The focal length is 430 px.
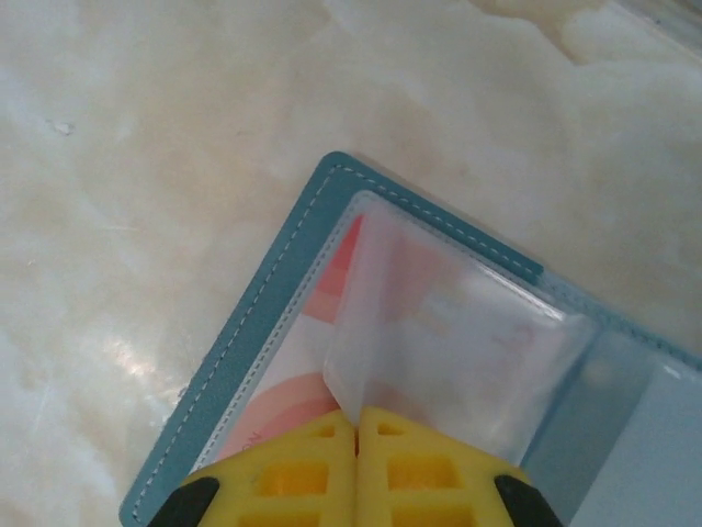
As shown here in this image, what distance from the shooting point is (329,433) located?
8.0cm

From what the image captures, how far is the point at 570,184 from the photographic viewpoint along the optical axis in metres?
0.106

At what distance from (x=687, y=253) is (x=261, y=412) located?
0.110m

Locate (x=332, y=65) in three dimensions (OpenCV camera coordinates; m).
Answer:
(-0.005, -0.052, 0.111)

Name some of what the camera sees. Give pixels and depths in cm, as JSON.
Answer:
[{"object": "flat teal stitched card holder", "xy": [263, 318], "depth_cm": 10.7}]

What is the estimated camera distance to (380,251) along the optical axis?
0.349 feet

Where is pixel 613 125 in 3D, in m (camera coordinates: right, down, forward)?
(0.065, -0.035, 0.106)

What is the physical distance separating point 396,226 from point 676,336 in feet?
0.236

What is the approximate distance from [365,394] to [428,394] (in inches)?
0.59

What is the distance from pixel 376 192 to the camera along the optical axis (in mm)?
108

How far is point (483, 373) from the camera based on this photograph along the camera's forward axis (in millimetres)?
104

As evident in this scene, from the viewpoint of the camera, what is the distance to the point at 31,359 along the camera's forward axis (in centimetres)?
10.9

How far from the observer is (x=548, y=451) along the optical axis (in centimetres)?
10.2

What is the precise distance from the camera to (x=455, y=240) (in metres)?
0.106

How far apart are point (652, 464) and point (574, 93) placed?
91mm
